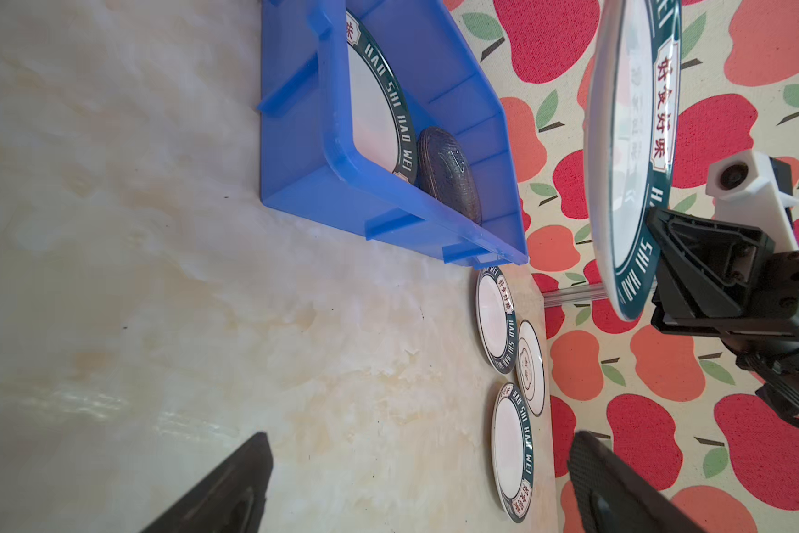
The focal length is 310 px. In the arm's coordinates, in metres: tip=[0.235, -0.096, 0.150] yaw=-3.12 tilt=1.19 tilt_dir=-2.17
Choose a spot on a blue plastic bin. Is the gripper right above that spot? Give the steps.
Blue plastic bin: pixel (320, 182)
Where the gripper would land: (204, 431)
Error right in the picture ≈ 0.003 m
Error up in the picture ≈ 0.125 m
Picture right, in the arm's axes = (cos(yaw), sin(yaw)) = (cos(-3.12), sin(-3.12)) = (-1.000, -0.022)
Picture up, in the arm's axes = (-sin(yaw), cos(yaw)) = (0.022, -1.000)
Move = error right × picture right + error up × picture up = 0.003 × (-1.000, -0.022) + 0.125 × (0.022, -1.000) = (0.000, -0.125) m
Goal = tip + move = (0.235, -0.096) + (0.000, -0.125) = (0.235, -0.221) m
Length of the move = √(0.000² + (-0.125)²) = 0.125 m
Lined up (within 0.02 m)? 0.125 ≥ 0.02, so no
